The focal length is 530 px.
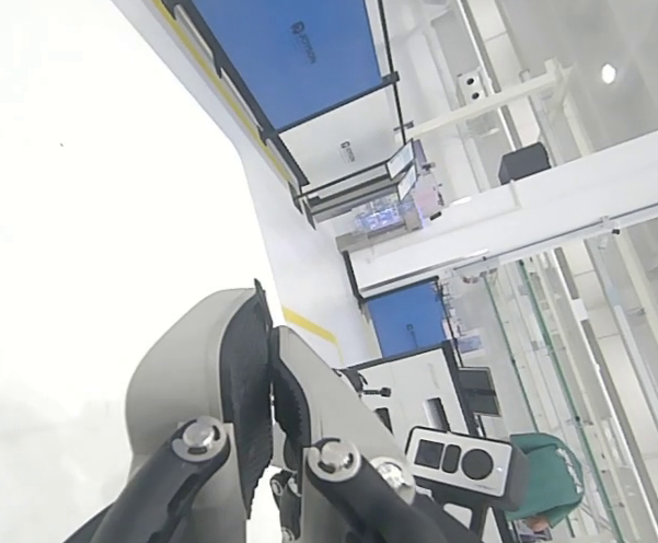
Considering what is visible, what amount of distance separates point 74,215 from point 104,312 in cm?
6.8

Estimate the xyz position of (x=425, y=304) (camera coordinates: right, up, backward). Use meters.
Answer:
(0.756, -0.283, -4.059)

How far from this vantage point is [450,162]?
4617 millimetres

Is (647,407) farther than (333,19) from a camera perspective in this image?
Yes

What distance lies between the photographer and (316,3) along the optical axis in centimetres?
264.3

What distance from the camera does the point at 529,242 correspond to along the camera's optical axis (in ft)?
11.91

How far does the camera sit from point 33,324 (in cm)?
24.4

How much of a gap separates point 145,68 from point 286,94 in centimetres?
273.5

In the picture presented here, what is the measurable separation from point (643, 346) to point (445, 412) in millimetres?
4089

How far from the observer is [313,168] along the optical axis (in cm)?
383.4

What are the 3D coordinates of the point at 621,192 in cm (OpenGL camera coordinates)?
(179.9, 47.5, -339.9)

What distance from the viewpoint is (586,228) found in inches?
137.22

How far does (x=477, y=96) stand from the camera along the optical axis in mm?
4599

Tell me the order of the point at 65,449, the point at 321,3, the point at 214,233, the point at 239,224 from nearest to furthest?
1. the point at 65,449
2. the point at 214,233
3. the point at 239,224
4. the point at 321,3

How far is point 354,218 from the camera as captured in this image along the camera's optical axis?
4.28 metres

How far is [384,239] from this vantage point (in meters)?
4.10

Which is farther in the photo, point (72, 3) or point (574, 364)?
point (574, 364)

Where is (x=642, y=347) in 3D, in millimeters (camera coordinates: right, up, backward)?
(2579, -654, -4408)

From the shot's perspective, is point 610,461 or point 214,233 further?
point 610,461

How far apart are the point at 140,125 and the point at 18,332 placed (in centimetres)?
27.9

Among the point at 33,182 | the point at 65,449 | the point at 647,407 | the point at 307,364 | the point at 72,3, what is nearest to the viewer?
the point at 307,364

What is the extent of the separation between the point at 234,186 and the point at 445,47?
452.2cm

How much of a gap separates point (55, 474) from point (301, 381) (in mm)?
189
